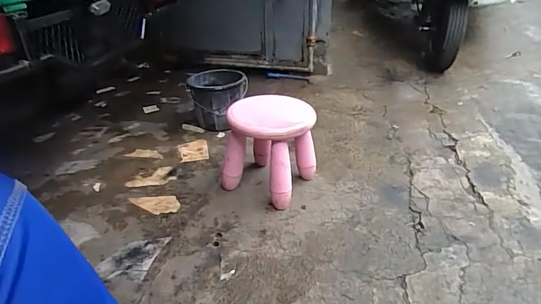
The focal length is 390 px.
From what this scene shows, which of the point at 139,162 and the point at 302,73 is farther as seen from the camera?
the point at 302,73

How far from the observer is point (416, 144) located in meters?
1.676

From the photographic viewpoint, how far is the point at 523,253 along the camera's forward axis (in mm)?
1132

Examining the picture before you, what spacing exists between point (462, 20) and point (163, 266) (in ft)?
6.753

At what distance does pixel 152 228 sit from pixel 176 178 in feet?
0.904

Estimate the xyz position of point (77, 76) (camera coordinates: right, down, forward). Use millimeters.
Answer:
(-664, -260, 1334)

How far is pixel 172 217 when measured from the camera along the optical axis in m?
1.231

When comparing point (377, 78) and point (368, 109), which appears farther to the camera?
point (377, 78)

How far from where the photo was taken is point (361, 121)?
1.868 metres

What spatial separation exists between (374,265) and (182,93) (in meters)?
1.540

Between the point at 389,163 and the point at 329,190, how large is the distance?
0.324 metres

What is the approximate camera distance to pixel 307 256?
1097mm

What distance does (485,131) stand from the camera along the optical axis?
5.815ft

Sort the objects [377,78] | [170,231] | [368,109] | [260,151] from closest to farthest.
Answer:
1. [170,231]
2. [260,151]
3. [368,109]
4. [377,78]

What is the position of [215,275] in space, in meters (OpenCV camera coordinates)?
(-0.147, 0.329, 1.033)

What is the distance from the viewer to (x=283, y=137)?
1.173 m

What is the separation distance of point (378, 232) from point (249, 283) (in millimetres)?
434

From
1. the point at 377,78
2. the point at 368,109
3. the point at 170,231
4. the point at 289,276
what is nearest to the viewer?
the point at 289,276

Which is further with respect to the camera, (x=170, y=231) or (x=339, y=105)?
(x=339, y=105)

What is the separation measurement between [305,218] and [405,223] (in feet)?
1.040

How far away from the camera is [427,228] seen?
120.8cm

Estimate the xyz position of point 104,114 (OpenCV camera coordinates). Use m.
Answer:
(-0.865, -0.197, 2.024)

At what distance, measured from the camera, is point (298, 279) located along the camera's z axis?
102.8cm
